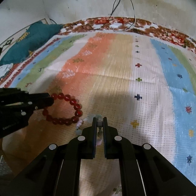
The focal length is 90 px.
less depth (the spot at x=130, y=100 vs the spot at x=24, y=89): spot at x=130, y=100
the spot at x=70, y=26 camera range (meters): 0.663
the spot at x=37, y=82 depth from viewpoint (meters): 0.249
